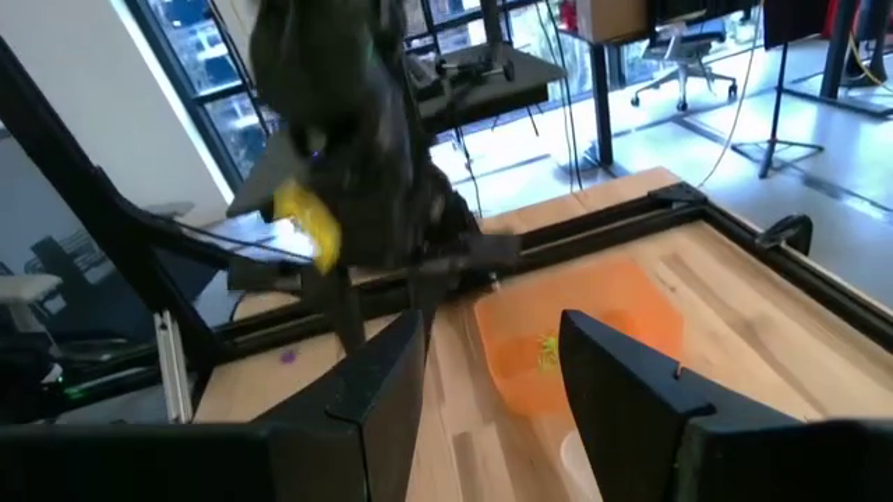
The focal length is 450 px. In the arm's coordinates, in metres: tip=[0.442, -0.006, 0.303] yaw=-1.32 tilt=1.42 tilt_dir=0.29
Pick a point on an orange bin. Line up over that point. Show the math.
Orange bin: at (631, 304)
Going straight down, the gripper lands: below the picture
Error right in the picture ≈ 0.123 m
Error up in the picture ≈ 0.330 m
Picture right, in the arm's axes = (cos(yaw), sin(yaw)) = (cos(-1.32), sin(-1.32)) = (0.248, -0.969)
Picture up, in the arm's axes = (-sin(yaw), cos(yaw)) = (0.969, 0.248)
Move = error right × picture right + error up × picture up = 0.123 × (0.248, -0.969) + 0.330 × (0.969, 0.248) = (0.350, -0.037) m
Target = tip + move = (0.442, -0.006) + (0.350, -0.037) = (0.792, -0.043) m
Distance to move = √(0.350² + (-0.037)²) = 0.352 m
Lined up before moving (within 0.02 m)? 0.352 ≥ 0.02, so no
